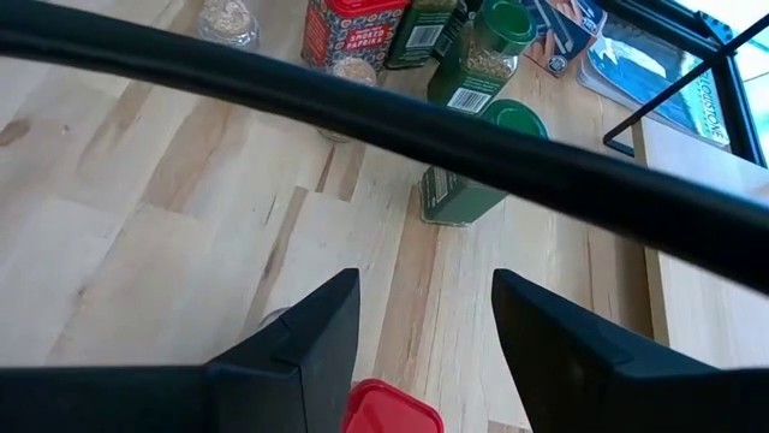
Q1. In the direction the gripper is pointing, how far off is the dark-lidded jar at (478, 65)? Report lengths in mm.
A1. 203 millimeters

Q2. How far sideways must you move the gripper to be aligned with the black bar at (692, 73)? Report lengths in mm.
A2. Right by 251 millimeters

Q3. Looking at the gripper, is the red-lidded tin at (351, 25) off to its left or its right?
A3. Left

